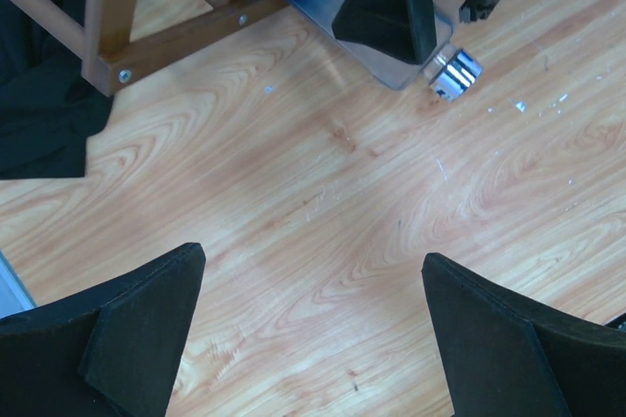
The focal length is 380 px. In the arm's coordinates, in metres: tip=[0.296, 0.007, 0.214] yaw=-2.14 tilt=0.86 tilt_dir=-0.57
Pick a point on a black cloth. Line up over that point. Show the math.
Black cloth: pixel (25, 108)
Where the gripper would land: (314, 228)
Gap right in the image ≈ -0.232 m
Gap up in the image ≈ 0.094 m
Image right, in the arm's axes = (cos(yaw), sin(yaw)) = (cos(-2.14), sin(-2.14)) = (-0.539, -0.842)
Image up, in the arm's axes = (-sin(yaw), cos(yaw)) = (0.842, -0.539)
Move = gap right × image right + gap up × image up = -0.232 × (-0.539, -0.842) + 0.094 × (0.842, -0.539) = (0.204, 0.145) m
New position = tip + move = (0.296, 0.007) + (0.204, 0.145) = (0.500, 0.152) m
Length of the move = √(0.204² + 0.145²) = 0.250 m
Already lined up (within 0.02 m)? 0.250 ≥ 0.02, so no
